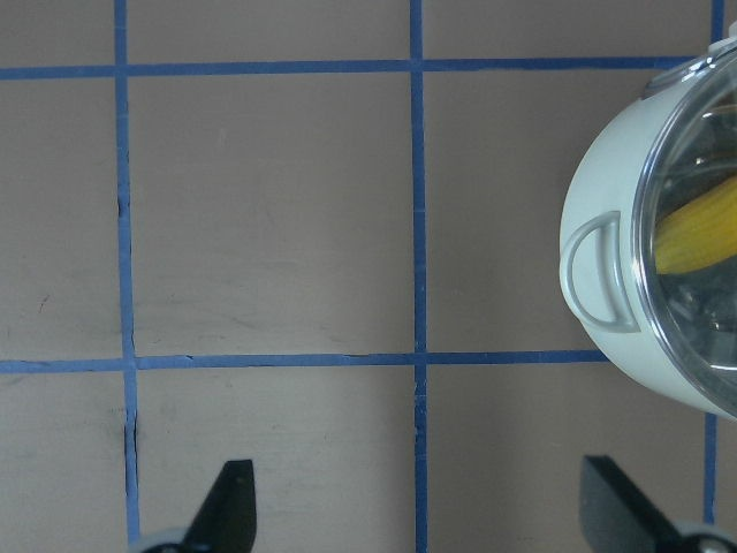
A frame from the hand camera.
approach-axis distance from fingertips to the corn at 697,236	19.5 centimetres
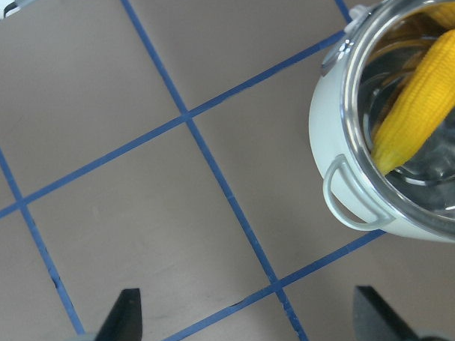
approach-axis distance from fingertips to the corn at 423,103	19.1 centimetres
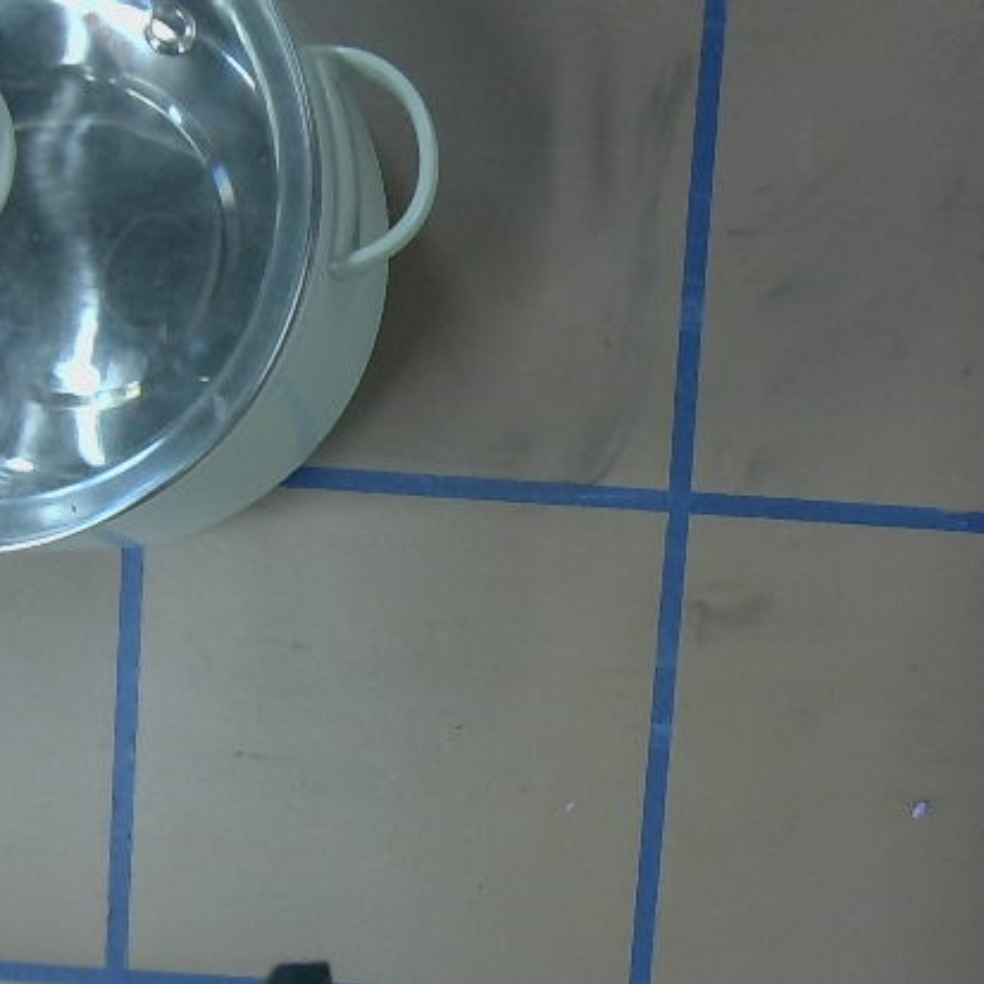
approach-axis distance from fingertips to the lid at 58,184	24.4 centimetres
